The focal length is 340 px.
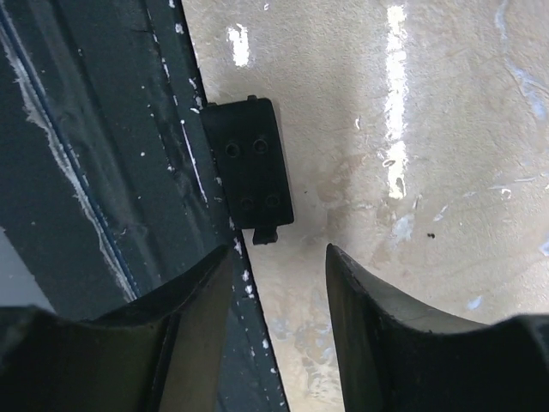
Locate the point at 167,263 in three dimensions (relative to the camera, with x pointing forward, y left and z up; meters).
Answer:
(0.166, 0.056, -0.026)

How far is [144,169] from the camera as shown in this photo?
14.1 centimetres

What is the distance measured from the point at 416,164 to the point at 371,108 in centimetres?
3.0

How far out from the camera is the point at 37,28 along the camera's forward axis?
0.117m

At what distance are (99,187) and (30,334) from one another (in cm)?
12.5

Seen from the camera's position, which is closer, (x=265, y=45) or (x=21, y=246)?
(x=265, y=45)

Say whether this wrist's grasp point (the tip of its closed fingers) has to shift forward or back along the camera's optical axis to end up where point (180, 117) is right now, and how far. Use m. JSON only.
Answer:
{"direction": "back", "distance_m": 0.019}

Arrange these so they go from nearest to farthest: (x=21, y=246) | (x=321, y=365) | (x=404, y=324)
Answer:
(x=404, y=324) < (x=21, y=246) < (x=321, y=365)

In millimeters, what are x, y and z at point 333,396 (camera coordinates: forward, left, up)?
(216, -33, -120)

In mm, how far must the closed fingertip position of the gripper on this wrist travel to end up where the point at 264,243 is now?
8

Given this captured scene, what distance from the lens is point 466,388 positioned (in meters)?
0.042

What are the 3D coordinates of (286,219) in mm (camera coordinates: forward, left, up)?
(149, -2, -4)

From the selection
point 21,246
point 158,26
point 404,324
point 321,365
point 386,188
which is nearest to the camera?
point 404,324

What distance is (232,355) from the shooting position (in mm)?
196

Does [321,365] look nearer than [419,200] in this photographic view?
No

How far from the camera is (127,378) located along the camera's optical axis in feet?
0.179

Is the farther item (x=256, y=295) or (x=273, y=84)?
(x=256, y=295)

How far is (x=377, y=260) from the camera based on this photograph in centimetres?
16.0

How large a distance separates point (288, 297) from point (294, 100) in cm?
9.9

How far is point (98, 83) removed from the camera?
0.125 m

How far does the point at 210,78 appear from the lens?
0.125 meters

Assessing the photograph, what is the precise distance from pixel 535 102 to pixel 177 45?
13.0 cm

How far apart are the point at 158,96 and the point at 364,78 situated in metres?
0.077

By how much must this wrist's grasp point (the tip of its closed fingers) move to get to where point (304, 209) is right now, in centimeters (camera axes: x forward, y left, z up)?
(0.0, -1.1, 1.9)

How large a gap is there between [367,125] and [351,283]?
64mm

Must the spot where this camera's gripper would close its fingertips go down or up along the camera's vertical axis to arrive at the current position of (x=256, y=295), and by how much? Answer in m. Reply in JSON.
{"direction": "down", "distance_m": 0.026}

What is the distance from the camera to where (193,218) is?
0.153m
